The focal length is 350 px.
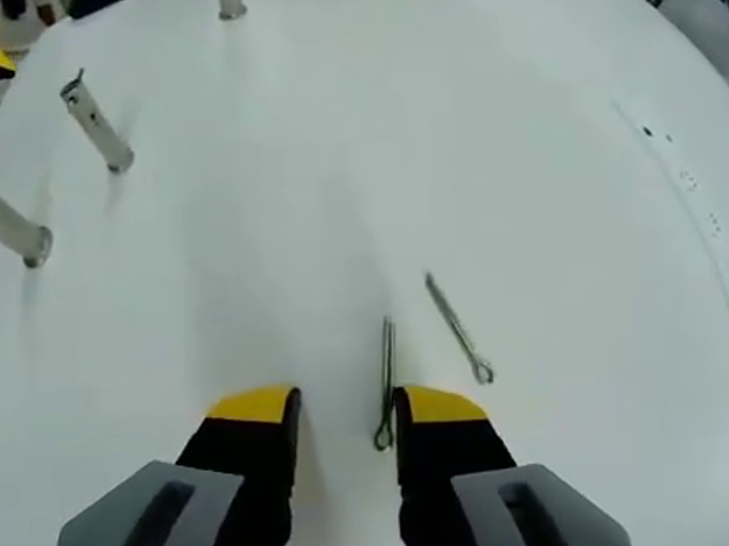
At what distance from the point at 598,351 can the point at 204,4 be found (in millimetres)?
406

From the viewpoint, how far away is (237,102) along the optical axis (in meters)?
0.18

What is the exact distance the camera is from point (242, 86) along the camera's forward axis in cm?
18.6

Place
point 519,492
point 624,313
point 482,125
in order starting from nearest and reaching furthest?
point 519,492 → point 624,313 → point 482,125

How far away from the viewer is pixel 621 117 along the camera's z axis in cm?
20.3

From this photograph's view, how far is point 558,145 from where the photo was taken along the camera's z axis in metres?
0.18

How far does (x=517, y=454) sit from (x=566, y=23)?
39.9cm

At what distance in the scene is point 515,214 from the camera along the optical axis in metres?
0.16

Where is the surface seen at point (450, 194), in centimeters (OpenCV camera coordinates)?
(4.2, -3.7, 16.4)

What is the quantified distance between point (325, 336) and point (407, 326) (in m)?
0.03

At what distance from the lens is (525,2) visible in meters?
0.27

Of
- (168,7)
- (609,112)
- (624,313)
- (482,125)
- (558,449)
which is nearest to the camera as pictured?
(558,449)

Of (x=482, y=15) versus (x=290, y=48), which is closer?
(x=290, y=48)

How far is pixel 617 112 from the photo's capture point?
0.675 feet

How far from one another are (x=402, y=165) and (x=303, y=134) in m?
0.06

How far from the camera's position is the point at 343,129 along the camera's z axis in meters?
0.17

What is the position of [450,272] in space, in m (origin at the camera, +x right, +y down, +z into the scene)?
(0.037, 0.000, 0.149)

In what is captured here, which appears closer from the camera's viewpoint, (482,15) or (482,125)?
(482,125)

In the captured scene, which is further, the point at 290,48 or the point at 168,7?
the point at 168,7

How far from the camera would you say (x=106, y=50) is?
0.21 metres

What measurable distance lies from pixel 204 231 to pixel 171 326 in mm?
47

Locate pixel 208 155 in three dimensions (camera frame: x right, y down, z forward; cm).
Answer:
(-8.3, -6.2, 16.5)
